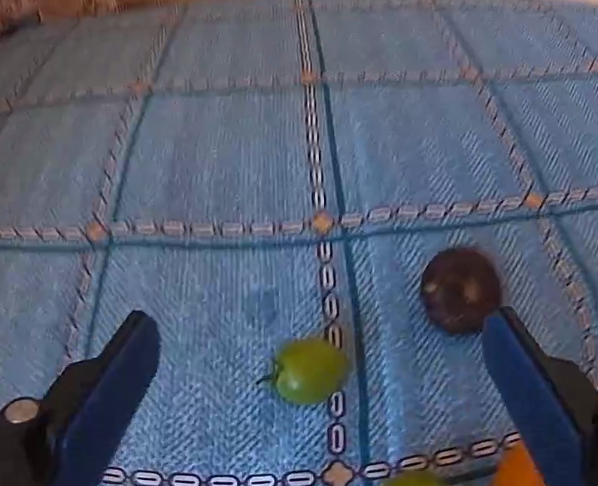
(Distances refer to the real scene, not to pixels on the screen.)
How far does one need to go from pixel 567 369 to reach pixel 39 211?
27.9 centimetres

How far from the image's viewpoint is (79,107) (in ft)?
1.01

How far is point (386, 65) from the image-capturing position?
1.092 feet

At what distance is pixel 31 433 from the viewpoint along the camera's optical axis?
68mm

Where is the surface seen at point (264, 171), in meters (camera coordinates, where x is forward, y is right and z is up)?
(0.270, -0.021, 0.042)

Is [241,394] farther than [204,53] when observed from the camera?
No

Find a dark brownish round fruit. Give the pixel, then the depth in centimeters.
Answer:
(459, 291), 19.7 centimeters

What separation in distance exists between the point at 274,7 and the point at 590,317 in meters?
0.38

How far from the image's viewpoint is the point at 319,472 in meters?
0.17

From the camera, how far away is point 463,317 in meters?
0.20

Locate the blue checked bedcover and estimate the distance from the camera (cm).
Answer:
(214,158), 27.6 cm

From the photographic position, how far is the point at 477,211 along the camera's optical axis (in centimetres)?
24.7

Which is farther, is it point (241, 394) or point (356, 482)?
point (241, 394)

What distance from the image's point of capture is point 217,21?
38.8 cm

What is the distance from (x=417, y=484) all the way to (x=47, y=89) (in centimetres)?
37.5

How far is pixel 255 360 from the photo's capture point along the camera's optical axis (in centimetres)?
20.7

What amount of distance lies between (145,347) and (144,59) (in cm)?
30.9

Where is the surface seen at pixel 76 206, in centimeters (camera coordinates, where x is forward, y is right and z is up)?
(25.5, -13.4, 1.9)

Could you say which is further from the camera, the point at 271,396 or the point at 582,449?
the point at 271,396
